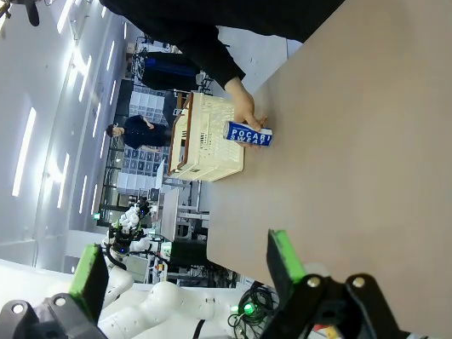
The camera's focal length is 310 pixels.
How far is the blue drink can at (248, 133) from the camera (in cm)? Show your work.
Real size ≈ 14.0 cm
Endpoints: (224, 129), (272, 138)
Apparent size = sqrt((272 - 224)^2 + (138 - 129)^2) = 49 px
Distance from the camera = focal length * real size / apparent size = 310 * 14.0 / 49 = 88.6 cm
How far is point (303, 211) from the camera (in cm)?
62.6
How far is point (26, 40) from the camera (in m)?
2.808
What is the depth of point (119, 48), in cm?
525.2
